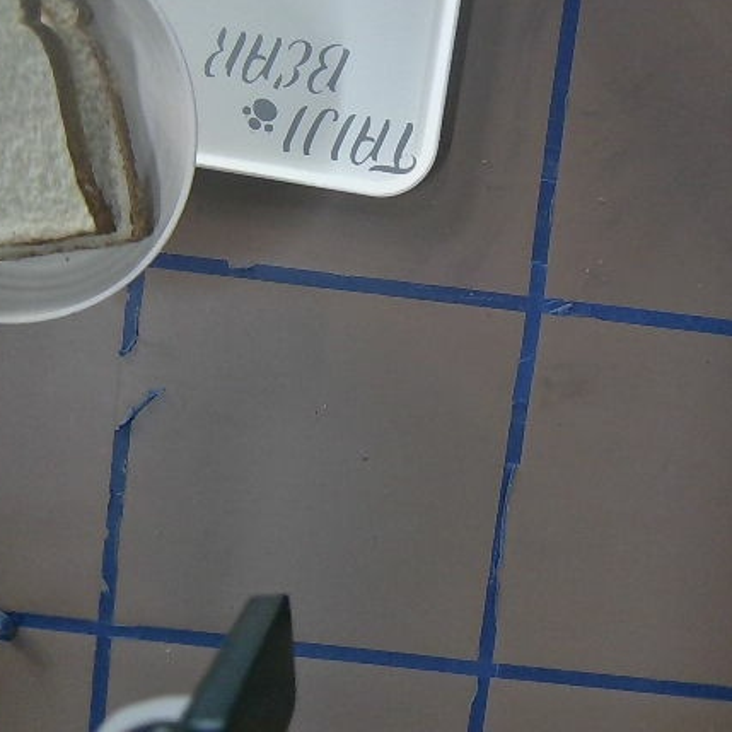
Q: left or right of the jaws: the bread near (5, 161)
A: left
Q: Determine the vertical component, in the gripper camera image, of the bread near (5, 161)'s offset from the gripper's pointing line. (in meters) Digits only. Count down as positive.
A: -0.106
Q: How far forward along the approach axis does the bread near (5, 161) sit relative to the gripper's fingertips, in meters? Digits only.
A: 0.187
